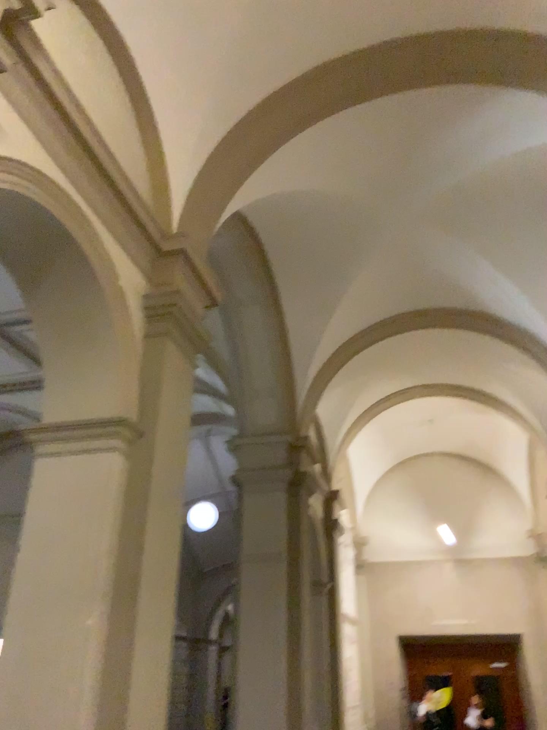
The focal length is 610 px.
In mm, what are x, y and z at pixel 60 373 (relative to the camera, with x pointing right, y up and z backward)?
(-1436, -70, -4086)

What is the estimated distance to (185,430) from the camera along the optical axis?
447 cm

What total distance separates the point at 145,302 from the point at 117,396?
721mm

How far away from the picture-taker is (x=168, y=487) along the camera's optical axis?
4086 millimetres

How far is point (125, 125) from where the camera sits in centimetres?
455

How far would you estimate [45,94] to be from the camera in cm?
333

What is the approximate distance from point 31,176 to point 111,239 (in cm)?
82

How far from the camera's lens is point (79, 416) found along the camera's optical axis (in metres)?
4.02

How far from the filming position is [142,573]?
375cm

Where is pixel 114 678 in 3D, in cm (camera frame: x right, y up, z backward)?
(-89, -175, -339)

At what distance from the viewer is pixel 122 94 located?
455cm

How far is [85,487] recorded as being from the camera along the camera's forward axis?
376 centimetres

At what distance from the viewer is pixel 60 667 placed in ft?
10.8

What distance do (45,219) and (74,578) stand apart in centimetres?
205

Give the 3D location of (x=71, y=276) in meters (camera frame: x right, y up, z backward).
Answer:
(-1.29, 0.55, -3.86)
